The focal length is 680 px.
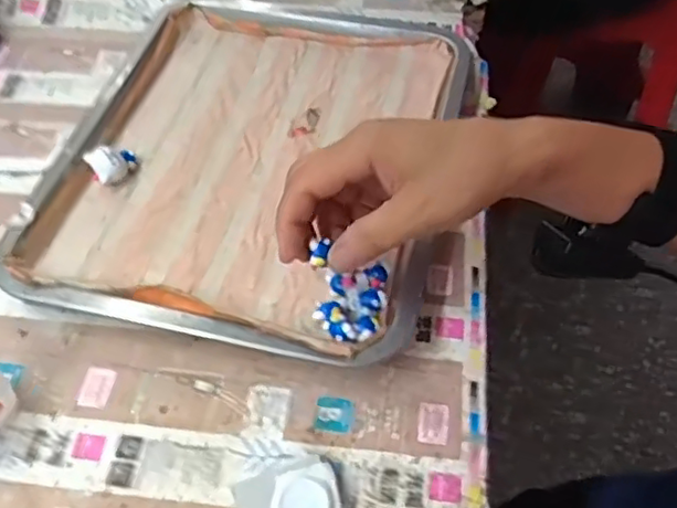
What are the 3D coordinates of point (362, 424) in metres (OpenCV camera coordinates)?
(0.013, 0.094, 0.373)

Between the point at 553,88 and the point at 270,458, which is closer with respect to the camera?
the point at 270,458

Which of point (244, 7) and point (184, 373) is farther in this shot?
point (244, 7)

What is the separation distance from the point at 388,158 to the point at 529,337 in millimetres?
898

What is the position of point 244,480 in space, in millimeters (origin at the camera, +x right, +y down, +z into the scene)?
(-48, 116, 348)

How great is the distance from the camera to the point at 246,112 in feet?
1.73

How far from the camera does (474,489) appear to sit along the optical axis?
1.148ft

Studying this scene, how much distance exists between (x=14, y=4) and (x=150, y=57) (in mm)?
150

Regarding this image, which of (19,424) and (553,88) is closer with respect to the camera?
(19,424)

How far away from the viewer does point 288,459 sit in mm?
361

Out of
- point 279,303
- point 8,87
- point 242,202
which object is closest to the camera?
point 279,303

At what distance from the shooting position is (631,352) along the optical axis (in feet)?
3.77

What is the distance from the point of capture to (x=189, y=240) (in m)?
0.45

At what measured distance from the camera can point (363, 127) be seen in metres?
0.36

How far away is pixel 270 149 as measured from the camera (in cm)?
50.1

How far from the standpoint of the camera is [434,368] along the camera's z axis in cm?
39.2

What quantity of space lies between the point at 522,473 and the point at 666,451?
0.23 meters

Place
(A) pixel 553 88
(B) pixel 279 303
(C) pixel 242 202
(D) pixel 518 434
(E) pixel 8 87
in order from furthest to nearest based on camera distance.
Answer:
(A) pixel 553 88
(D) pixel 518 434
(E) pixel 8 87
(C) pixel 242 202
(B) pixel 279 303

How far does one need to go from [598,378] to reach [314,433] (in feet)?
2.91

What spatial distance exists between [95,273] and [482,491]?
0.874 ft

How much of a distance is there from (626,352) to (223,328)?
954 mm

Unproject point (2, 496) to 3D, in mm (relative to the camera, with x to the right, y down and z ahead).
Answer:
(-173, 125, 353)

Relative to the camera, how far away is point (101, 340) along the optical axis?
15.99 inches
